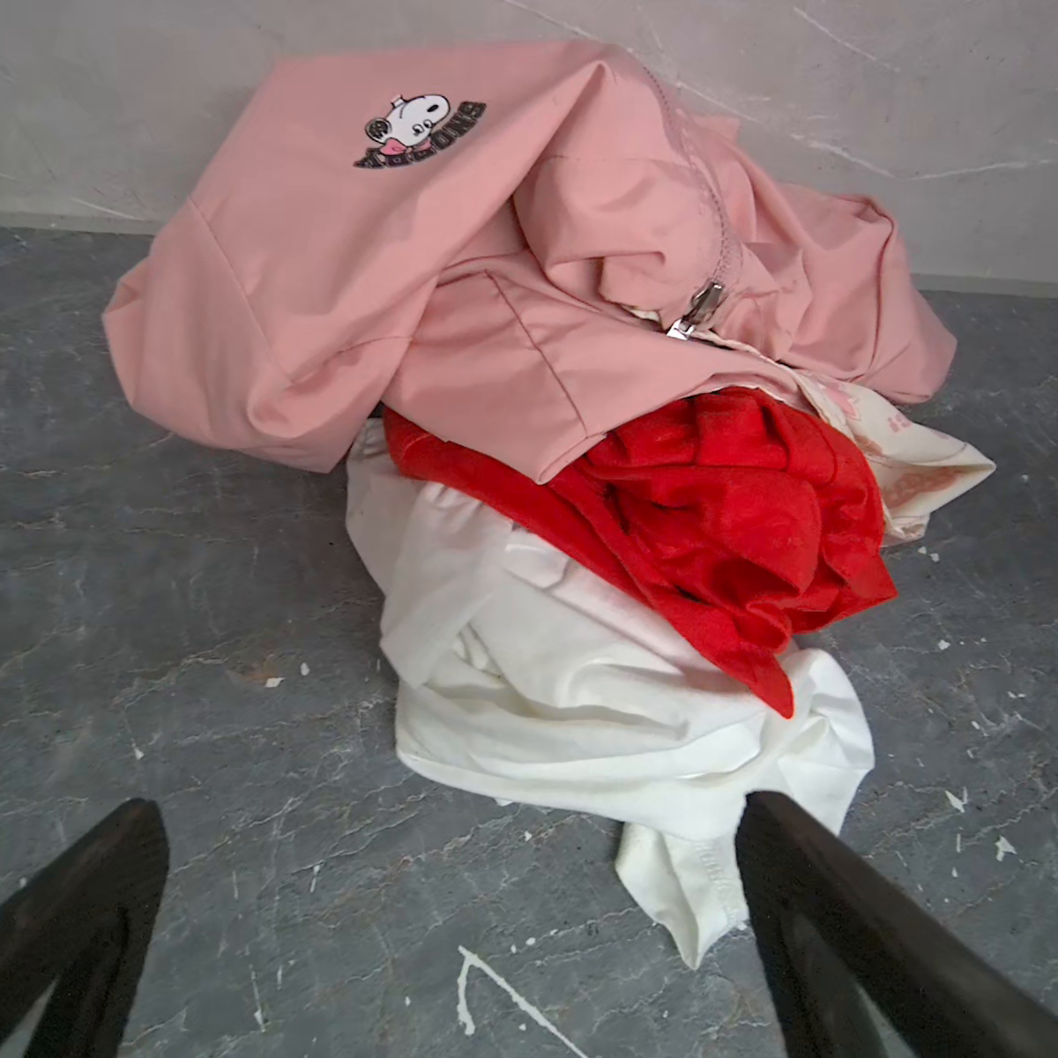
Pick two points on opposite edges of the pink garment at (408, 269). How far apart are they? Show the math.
Actual span ≈ 41.7 cm
Edges: (119, 287), (898, 239)
Span in pixels = √((898 - 119)² + (287 - 239)²) = 780 px
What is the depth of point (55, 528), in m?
0.288
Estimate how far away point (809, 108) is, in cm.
37.8
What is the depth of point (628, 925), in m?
0.239
